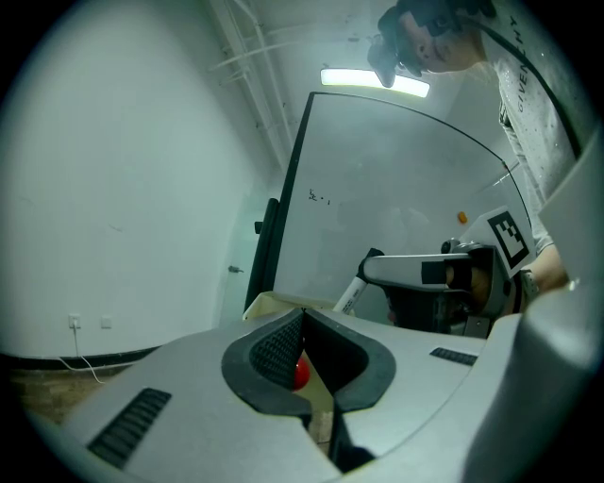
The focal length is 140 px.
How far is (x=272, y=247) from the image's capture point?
0.24 m

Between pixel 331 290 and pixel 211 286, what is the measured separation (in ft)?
5.91

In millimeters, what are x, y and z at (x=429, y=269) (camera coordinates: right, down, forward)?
(117, 26, 102)

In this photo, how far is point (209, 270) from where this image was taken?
1.50 m

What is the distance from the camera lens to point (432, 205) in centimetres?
25.6

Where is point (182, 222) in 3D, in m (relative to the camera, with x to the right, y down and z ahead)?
(-1.134, -0.175, 1.121)

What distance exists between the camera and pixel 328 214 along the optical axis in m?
0.26

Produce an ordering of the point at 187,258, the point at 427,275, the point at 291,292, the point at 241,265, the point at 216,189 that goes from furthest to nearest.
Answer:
the point at 241,265, the point at 216,189, the point at 187,258, the point at 291,292, the point at 427,275

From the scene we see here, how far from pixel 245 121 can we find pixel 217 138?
695 mm

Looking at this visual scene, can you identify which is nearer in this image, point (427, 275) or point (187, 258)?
point (427, 275)

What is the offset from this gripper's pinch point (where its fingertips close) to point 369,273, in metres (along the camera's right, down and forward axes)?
(0.061, -0.020, 0.024)

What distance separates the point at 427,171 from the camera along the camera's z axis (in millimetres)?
286

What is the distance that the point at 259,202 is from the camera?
2328mm

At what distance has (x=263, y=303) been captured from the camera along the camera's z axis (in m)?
0.17

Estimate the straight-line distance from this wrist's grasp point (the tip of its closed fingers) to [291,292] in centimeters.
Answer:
12.2

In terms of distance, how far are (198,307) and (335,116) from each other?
6.536 feet

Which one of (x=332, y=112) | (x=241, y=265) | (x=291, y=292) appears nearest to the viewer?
(x=291, y=292)

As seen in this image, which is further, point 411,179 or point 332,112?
point 332,112

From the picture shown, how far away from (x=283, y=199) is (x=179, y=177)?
1390 millimetres

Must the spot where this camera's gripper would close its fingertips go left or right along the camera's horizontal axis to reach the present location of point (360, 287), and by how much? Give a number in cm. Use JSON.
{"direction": "right", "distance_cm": 5.7}

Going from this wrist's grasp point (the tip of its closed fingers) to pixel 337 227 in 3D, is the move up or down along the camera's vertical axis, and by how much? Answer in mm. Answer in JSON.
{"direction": "up", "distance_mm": 76}

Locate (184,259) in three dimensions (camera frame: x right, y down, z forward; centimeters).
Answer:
(-116.1, 19.4, 117.4)

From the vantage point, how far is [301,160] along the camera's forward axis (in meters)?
0.30

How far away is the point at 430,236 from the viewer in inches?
9.30

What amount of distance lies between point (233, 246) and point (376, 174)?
1.93 metres

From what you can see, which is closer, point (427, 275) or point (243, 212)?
point (427, 275)

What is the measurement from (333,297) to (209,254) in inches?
66.30
